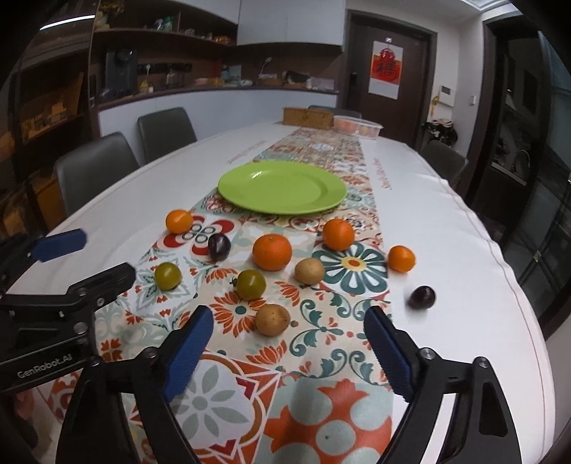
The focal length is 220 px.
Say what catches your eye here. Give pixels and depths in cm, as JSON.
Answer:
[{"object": "brown fruit", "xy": [272, 318], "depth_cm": 16.0}, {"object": "big orange", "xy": [272, 252], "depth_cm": 21.3}, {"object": "green plate", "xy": [282, 186], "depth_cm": 38.3}]

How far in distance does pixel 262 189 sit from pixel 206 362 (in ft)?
0.960

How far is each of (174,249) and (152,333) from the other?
0.378 ft

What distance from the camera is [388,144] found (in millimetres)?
912

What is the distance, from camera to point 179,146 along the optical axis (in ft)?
3.376

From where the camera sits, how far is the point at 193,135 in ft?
3.646

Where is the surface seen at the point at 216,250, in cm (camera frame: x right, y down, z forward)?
(-7.7, 0.5, 22.6)

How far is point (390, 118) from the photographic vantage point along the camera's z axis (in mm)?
1952

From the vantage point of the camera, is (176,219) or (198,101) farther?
(198,101)

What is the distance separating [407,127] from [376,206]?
2.345 metres

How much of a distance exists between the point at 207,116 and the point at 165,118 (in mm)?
500

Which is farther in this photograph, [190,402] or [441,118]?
[441,118]

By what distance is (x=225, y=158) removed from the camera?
1.740 feet

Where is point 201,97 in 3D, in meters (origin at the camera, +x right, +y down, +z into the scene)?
(-0.617, -1.049, 1.204)

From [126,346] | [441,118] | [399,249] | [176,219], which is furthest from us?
[441,118]

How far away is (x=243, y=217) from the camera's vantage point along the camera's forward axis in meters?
0.307

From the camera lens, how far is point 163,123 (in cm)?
90.9

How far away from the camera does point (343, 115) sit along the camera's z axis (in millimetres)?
1180
